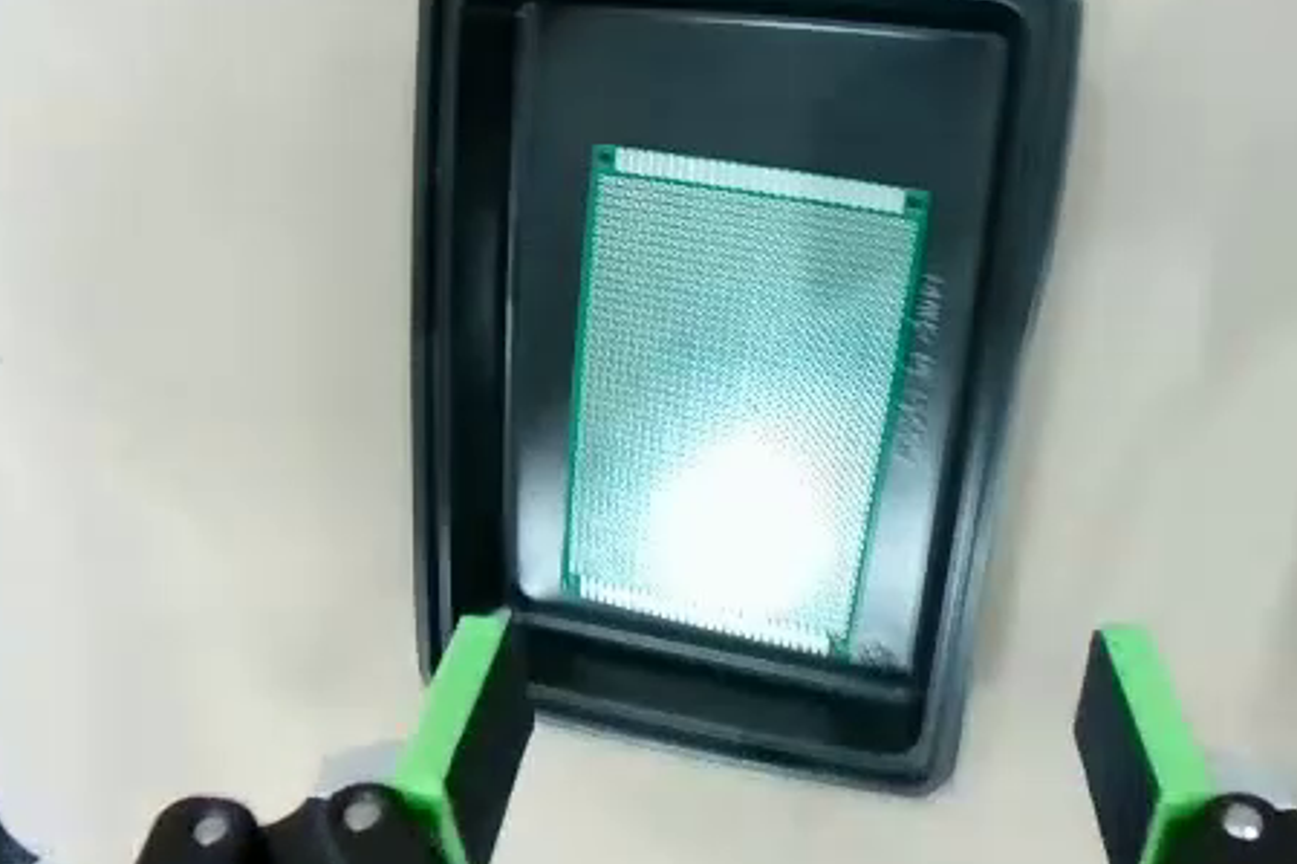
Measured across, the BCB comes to 81 mm.
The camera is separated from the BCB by 249 mm.
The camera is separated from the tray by 234 mm.
